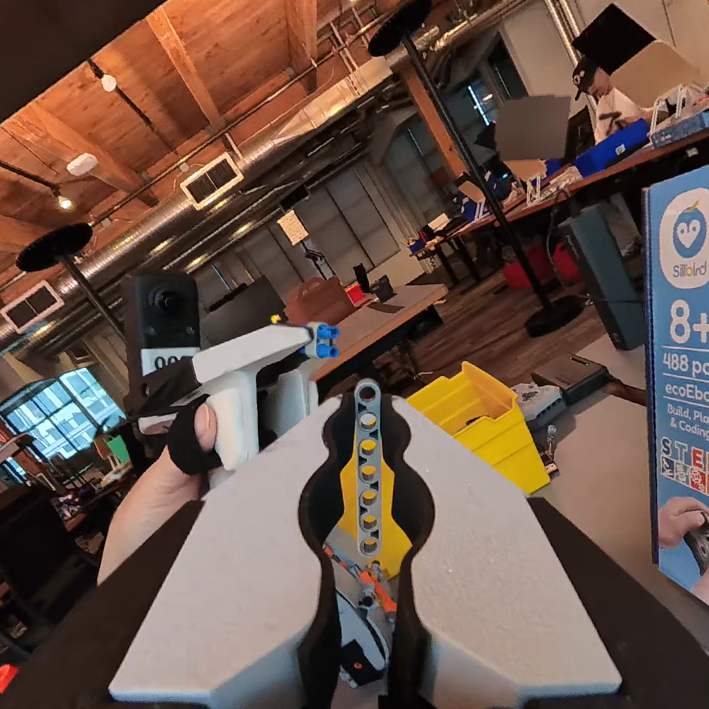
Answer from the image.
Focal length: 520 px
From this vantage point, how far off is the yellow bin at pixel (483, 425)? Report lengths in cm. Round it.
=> 48
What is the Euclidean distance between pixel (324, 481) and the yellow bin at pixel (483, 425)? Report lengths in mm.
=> 400
